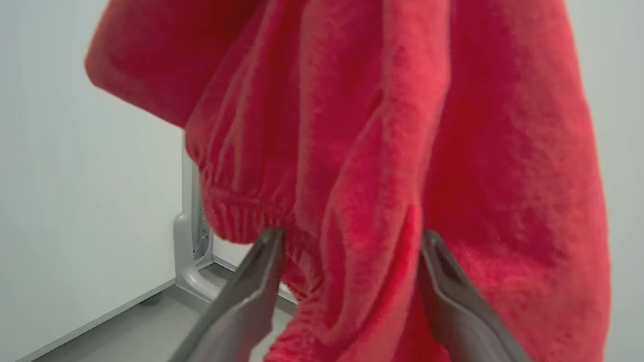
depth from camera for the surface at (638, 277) about 0.507 metres
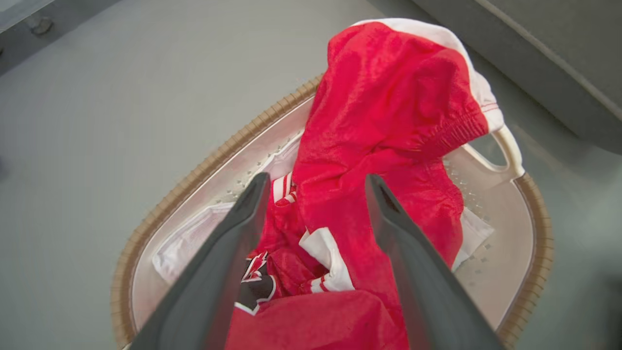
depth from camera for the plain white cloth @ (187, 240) about 0.210 metres
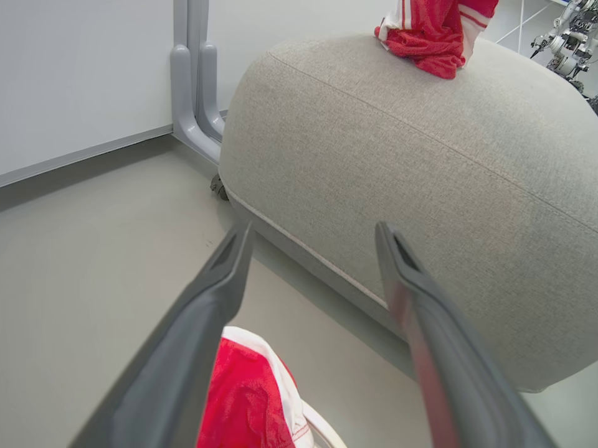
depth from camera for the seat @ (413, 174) about 0.331 metres
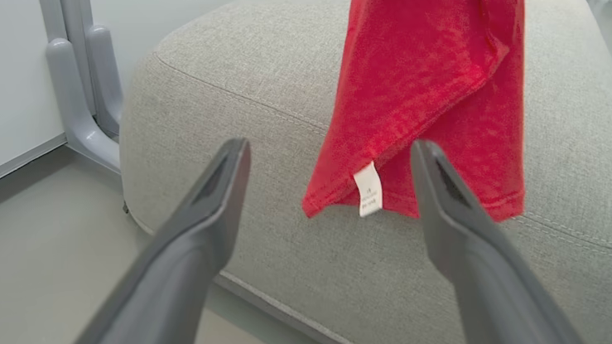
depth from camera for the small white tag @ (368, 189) about 0.284 metres
